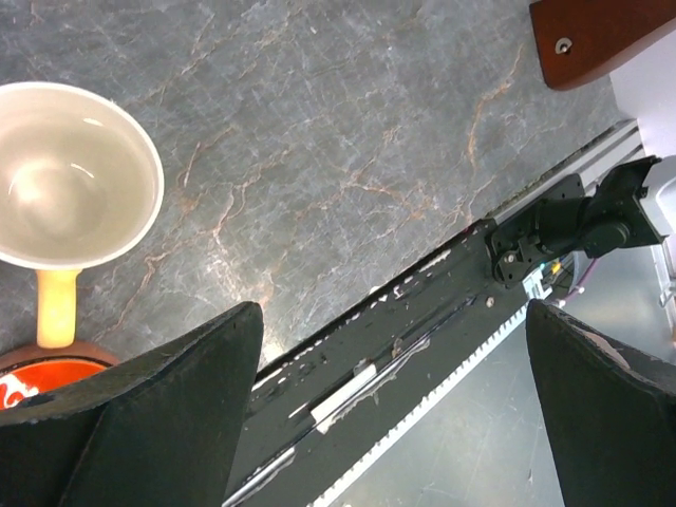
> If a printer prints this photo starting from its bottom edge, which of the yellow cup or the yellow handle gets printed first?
the yellow handle
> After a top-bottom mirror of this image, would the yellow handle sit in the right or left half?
left
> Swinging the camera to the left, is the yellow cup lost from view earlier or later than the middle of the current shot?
later
